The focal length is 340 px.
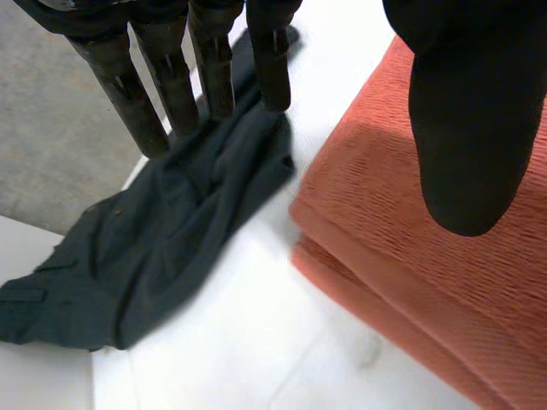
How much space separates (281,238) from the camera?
23.4 cm

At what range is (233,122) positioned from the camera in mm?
316

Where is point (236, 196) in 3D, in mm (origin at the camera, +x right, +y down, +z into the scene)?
(-30, -9, 263)

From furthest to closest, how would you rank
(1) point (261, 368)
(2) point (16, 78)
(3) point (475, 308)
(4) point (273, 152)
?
(2) point (16, 78) > (4) point (273, 152) > (1) point (261, 368) > (3) point (475, 308)

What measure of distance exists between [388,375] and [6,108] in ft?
2.066

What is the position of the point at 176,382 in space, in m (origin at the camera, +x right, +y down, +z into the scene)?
(-0.075, 0.134, 0.256)

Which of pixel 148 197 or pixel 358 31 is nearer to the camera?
pixel 358 31

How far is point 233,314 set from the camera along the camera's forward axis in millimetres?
239

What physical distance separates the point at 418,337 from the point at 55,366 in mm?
384

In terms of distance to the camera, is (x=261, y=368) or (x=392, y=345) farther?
(x=261, y=368)

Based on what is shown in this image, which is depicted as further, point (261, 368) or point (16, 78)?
point (16, 78)

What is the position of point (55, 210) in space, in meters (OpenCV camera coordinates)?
(-0.394, 0.005, 0.600)

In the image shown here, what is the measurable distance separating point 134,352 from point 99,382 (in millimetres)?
77

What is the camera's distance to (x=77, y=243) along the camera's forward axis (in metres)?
0.456

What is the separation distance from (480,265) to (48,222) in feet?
2.229

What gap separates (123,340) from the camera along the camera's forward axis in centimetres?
32.6

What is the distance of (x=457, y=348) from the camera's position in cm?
12.8

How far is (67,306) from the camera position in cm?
34.1

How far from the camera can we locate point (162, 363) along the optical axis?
0.279 meters

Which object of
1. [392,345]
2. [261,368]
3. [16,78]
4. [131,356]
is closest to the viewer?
[392,345]

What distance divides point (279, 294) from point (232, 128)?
16.7 cm

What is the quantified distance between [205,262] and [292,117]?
14.1 centimetres

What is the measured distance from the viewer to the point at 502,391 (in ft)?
0.380
